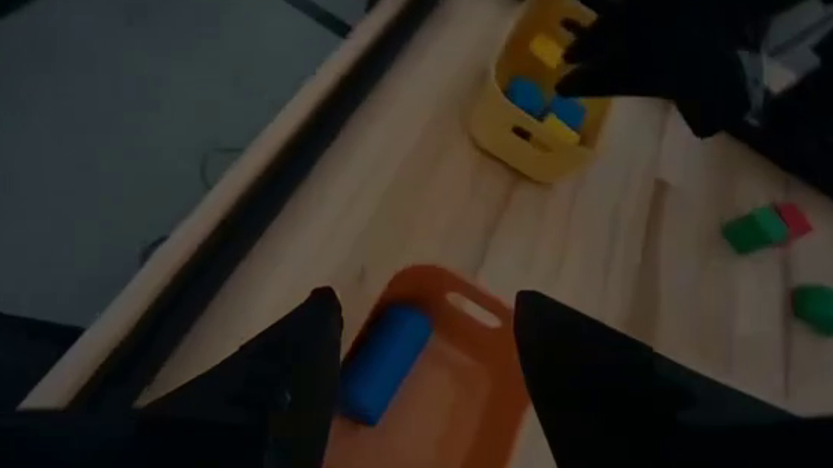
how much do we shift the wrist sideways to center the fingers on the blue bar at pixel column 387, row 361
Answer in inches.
Left 0.5 inches
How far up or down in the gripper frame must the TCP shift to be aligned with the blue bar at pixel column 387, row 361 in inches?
Down 3.7 inches
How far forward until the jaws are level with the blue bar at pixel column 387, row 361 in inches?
4.7 inches
